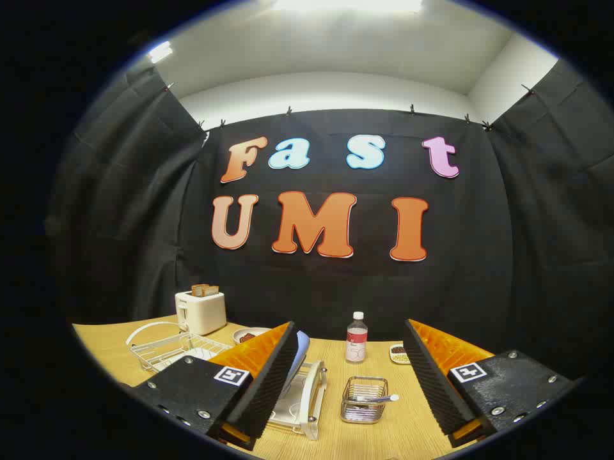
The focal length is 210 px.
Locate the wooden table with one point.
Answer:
(380, 434)

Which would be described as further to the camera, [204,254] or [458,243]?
[204,254]

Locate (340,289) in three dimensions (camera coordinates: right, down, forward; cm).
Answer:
(12.0, 25.7, 74.8)

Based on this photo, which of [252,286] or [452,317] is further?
[252,286]

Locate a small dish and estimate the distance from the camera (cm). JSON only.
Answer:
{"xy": [399, 353], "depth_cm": 45.4}

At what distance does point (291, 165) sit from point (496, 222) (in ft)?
3.14

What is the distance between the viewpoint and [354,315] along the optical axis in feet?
1.63

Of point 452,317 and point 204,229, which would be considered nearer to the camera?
point 452,317

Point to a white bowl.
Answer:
(248, 335)

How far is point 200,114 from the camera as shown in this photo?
1.28m

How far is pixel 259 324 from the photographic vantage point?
800mm

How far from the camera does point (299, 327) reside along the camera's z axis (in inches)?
29.66

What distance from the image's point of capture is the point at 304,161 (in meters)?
0.92

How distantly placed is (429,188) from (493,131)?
2.221 feet

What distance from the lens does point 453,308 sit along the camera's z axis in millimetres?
610

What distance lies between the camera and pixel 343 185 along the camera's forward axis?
837 mm

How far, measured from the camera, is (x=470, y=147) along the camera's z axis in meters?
0.72

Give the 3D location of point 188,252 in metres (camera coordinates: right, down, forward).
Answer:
(-0.634, 0.126, 0.980)

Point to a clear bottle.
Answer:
(356, 337)

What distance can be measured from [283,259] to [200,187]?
679 millimetres

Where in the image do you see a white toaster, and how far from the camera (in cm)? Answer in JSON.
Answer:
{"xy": [199, 311], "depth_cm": 57.2}

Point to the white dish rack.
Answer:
(310,399)

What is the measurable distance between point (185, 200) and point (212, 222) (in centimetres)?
28.7
